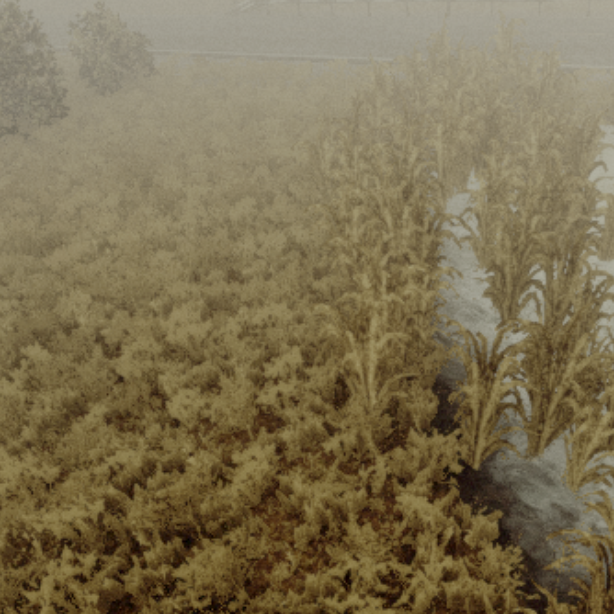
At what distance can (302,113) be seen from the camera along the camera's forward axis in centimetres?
1682

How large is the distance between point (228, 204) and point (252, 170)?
2993mm

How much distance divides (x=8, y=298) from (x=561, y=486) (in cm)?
931

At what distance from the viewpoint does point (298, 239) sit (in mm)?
10044

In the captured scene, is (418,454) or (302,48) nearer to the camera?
(418,454)

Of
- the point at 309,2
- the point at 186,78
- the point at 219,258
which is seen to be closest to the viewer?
the point at 219,258

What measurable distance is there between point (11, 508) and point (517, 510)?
5.29 meters

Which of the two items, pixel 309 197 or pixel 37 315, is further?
pixel 309 197

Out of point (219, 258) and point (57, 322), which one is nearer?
point (57, 322)

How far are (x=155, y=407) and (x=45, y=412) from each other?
1.35 metres

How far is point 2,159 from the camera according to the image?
16.9 meters

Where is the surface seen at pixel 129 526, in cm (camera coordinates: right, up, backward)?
(-172, -221, -599)

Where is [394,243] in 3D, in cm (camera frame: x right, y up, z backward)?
(127, 86, -833)

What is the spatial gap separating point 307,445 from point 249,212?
5.90 m

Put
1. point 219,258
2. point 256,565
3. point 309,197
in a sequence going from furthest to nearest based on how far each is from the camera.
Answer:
1. point 309,197
2. point 219,258
3. point 256,565

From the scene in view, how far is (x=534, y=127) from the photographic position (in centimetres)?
1146

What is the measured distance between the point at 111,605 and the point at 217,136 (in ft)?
39.5

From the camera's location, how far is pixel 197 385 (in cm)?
785

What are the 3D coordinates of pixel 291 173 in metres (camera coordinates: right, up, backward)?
(-0.21, 2.71, -12.96)

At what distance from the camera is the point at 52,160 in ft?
52.6

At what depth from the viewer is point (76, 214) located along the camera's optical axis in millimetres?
13776

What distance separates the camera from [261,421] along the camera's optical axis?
23.9 ft
